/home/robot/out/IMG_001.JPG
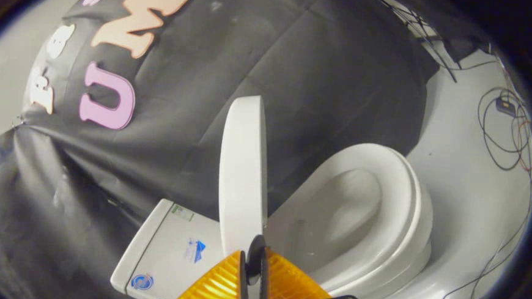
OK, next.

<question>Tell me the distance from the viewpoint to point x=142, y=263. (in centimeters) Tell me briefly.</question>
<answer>About 29.1 cm from the camera.</answer>
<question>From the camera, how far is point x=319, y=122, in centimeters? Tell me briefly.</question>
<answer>Somewhere near 64.0 cm.</answer>
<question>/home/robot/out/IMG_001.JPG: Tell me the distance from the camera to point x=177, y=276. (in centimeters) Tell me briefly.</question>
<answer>Maybe 30.8 cm.</answer>
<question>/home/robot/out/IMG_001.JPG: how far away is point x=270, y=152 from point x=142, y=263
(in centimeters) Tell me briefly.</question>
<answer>roughly 54.9 cm</answer>
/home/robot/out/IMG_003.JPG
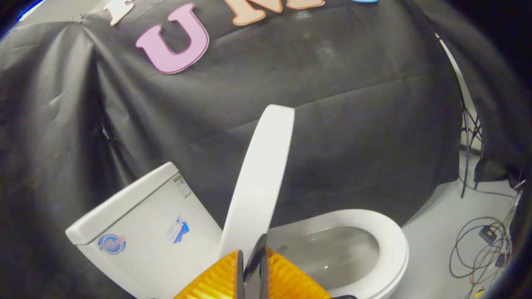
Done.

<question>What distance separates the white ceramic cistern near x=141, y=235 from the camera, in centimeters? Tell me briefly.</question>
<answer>Around 28.5 cm.</answer>
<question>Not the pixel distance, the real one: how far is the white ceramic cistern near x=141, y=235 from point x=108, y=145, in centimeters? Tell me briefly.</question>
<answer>Somewhere around 56.6 cm.</answer>
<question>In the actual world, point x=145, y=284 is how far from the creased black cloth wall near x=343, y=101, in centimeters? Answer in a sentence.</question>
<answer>That's roughly 75.0 cm.</answer>
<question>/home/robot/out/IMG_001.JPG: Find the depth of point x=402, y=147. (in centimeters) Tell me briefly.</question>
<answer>Approximately 65.2 cm.</answer>
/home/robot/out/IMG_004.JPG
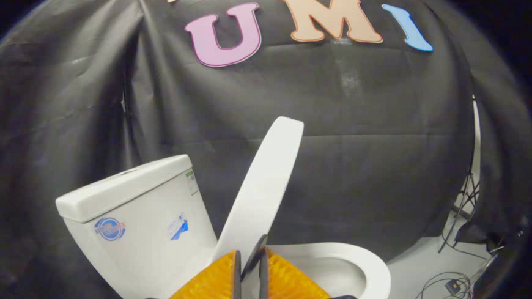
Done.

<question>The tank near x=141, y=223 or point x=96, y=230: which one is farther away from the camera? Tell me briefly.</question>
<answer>The tank near x=141, y=223, by depth.</answer>
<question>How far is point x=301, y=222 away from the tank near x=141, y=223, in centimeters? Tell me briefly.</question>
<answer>~57.9 cm</answer>
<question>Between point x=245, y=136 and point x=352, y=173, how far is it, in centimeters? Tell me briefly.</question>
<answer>Around 40.6 cm, point to point.</answer>
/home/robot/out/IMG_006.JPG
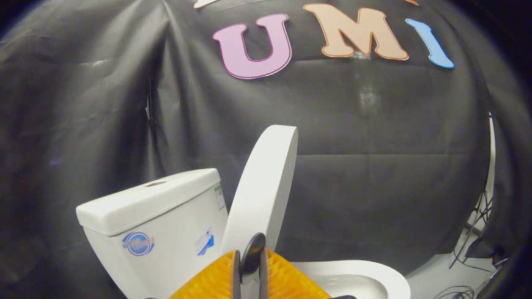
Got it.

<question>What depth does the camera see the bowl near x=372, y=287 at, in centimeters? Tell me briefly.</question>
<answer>Close to 31.0 cm.</answer>
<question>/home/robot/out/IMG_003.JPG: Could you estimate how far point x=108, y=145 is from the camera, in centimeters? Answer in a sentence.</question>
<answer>It's 62.4 cm away.</answer>
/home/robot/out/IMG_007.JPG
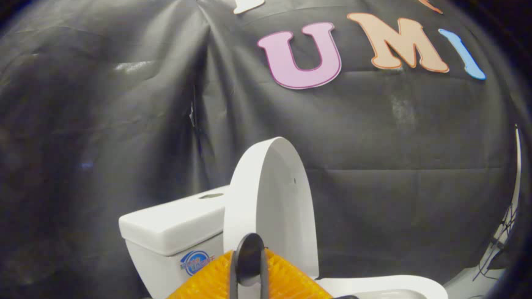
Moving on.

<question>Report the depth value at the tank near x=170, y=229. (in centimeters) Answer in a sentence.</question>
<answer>Its depth is about 17.3 cm.</answer>
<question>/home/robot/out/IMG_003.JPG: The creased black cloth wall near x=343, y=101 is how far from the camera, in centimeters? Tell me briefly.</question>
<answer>Roughly 60.7 cm.</answer>
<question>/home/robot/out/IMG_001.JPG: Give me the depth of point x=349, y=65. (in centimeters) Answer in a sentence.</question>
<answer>It's about 54.9 cm away.</answer>
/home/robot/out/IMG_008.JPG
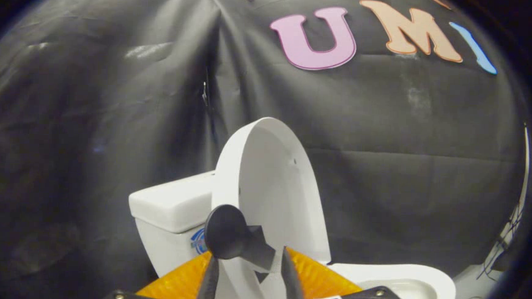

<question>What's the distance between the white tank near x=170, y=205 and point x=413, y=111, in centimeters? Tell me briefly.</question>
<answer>70.2 cm</answer>
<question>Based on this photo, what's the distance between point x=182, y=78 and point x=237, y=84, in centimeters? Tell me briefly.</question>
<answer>Roughly 21.6 cm.</answer>
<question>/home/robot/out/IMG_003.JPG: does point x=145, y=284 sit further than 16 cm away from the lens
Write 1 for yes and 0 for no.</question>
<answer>1</answer>
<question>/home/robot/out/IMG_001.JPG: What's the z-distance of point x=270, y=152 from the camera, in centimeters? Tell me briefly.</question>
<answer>About 69.7 cm.</answer>
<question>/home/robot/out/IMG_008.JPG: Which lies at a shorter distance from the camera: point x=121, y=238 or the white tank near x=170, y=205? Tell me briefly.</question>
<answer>The white tank near x=170, y=205, it seems.</answer>
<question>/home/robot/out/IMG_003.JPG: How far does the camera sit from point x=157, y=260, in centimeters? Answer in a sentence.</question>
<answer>I'd estimate 28.2 cm.</answer>
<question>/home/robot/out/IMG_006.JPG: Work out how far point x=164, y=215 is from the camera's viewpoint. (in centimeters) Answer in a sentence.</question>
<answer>I'd estimate 26.7 cm.</answer>
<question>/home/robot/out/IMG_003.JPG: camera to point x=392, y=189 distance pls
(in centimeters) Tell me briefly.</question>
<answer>Maybe 64.4 cm.</answer>
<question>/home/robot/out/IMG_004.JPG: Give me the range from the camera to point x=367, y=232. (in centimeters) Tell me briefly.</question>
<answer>Close to 64.8 cm.</answer>
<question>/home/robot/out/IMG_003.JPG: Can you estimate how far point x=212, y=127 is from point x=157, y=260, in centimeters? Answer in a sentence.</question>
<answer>They're about 54.4 cm apart.</answer>
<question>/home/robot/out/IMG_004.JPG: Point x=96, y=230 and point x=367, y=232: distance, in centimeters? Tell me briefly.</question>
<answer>Looks like 82.8 cm.</answer>
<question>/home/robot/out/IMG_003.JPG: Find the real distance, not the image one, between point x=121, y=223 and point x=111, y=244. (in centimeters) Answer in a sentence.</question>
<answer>That's roughly 5.3 cm.</answer>
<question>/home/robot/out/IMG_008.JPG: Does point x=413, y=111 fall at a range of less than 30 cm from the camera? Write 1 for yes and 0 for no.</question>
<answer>0</answer>
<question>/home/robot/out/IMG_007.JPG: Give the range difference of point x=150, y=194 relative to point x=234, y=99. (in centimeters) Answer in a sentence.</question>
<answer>My estimate is -28.4 cm.</answer>
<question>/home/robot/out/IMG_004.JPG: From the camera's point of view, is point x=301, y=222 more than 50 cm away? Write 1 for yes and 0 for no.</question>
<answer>1</answer>
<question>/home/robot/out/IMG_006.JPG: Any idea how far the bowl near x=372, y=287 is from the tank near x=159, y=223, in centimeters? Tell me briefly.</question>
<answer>roughly 48.9 cm</answer>
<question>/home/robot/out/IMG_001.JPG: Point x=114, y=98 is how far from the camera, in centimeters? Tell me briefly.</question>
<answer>64.2 cm or so.</answer>
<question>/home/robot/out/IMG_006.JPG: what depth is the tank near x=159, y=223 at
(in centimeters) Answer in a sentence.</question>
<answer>It's roughly 25.3 cm from the lens.</answer>
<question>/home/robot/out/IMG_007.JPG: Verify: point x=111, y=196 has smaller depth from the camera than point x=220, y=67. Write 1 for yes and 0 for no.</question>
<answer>1</answer>
